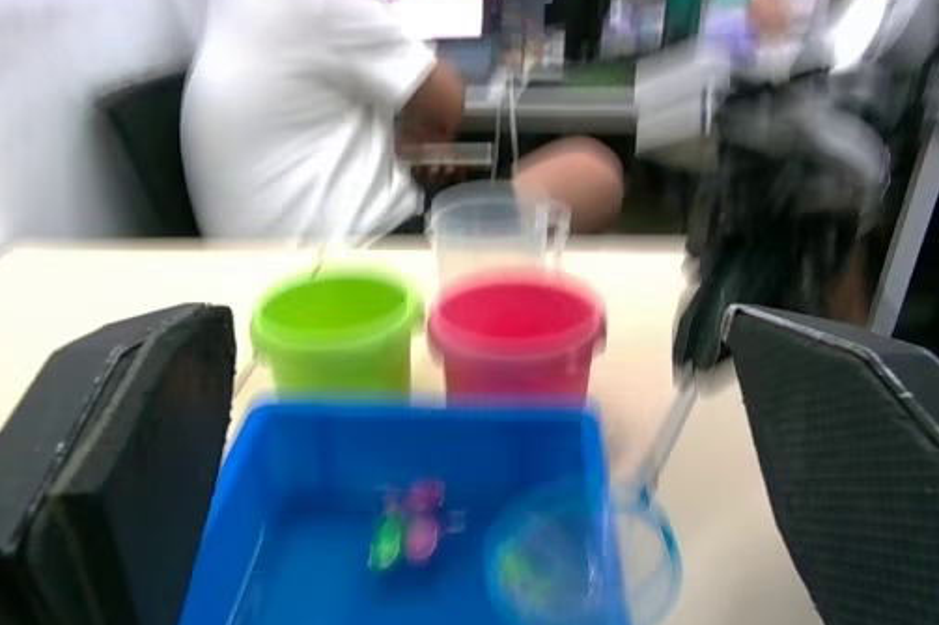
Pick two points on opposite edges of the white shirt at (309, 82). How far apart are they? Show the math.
Actual size ≈ 32.2 cm
Edges: (193, 72), (413, 91)
Size in the image = √((413 − 193)² + (91 − 72)²) = 221 px
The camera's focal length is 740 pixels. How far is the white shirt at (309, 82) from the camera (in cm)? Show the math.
Distance from the camera = focal length × actual size ÷ size in the image = 740 × 32.2 ÷ 221 = 107.8 cm
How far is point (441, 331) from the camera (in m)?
0.439
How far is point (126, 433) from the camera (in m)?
0.063
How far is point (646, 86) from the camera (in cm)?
29.4
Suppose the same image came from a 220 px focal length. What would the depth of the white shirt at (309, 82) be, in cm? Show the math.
Distance from the camera = focal length × actual size ÷ size in the image = 220 × 32.2 ÷ 221 = 32.1 cm
